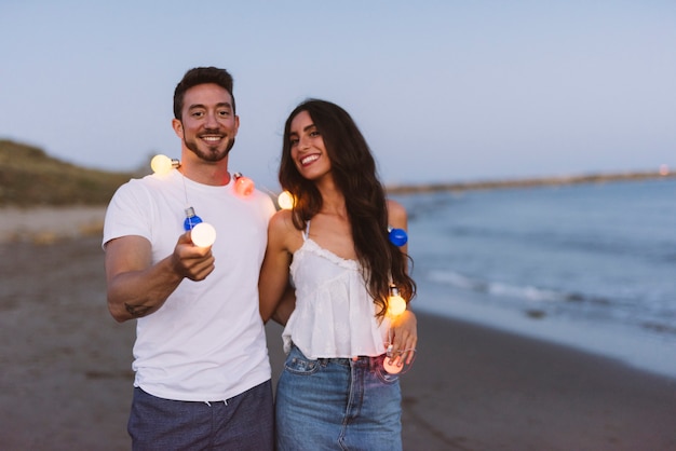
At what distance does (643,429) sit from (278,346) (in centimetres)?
417

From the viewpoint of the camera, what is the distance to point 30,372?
21.6ft

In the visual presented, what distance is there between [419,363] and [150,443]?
4925 millimetres

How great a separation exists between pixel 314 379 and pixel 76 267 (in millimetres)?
13043

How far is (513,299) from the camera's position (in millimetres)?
12234

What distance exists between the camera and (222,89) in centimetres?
301

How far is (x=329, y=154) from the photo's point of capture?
3281mm

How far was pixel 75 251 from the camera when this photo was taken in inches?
693

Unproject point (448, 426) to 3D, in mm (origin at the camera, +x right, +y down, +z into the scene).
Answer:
(946, 1721, 5359)

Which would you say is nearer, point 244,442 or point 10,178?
point 244,442

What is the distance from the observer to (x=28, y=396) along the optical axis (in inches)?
232

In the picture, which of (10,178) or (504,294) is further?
(10,178)

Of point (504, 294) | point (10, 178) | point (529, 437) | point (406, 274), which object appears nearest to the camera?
point (406, 274)

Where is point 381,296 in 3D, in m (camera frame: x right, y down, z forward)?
(0.21, 0.35, 3.08)

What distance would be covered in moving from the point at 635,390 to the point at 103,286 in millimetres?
9414

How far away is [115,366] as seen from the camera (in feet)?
22.8

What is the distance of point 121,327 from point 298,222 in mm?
6359

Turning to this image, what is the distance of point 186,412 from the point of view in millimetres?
2713

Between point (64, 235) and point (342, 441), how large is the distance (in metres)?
21.5

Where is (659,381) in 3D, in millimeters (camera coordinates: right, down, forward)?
(3443, 1673, 6723)

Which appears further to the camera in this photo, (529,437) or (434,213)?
(434,213)

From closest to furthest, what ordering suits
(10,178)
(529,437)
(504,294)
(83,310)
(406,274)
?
(406,274) → (529,437) → (83,310) → (504,294) → (10,178)

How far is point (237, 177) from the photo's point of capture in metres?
3.10
